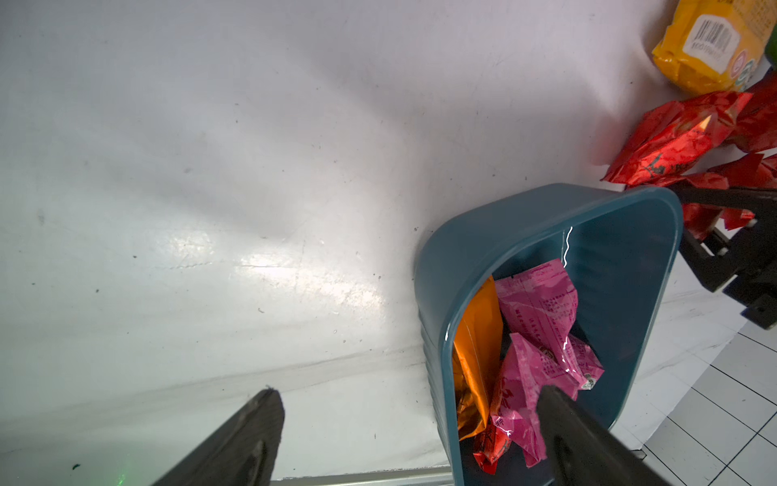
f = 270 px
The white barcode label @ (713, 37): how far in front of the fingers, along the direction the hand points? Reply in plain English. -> For the fingertips to be even with the white barcode label @ (713, 37), the arm must advance 0.129 metres.
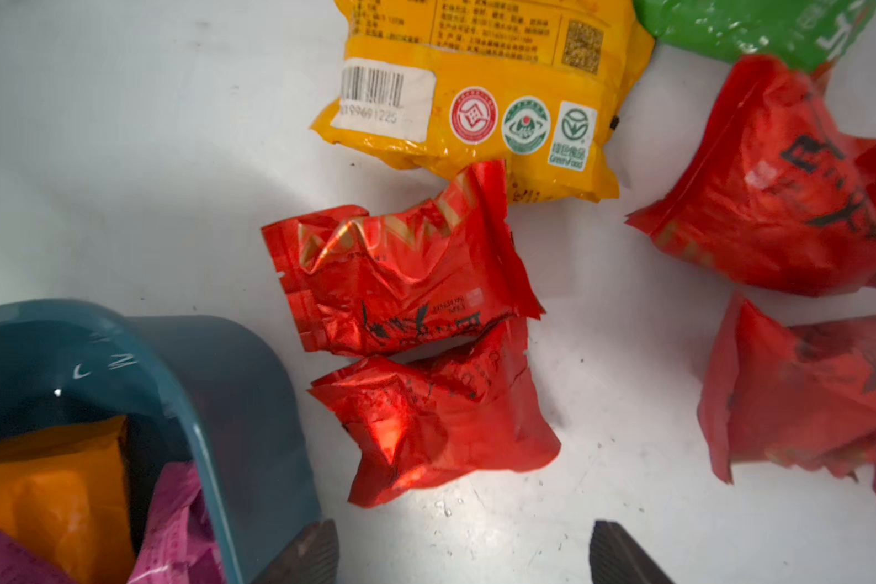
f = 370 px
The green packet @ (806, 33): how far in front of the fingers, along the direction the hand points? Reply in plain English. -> For the fingertips to be even with the green packet @ (806, 33), the arm must advance 0.068 metres.
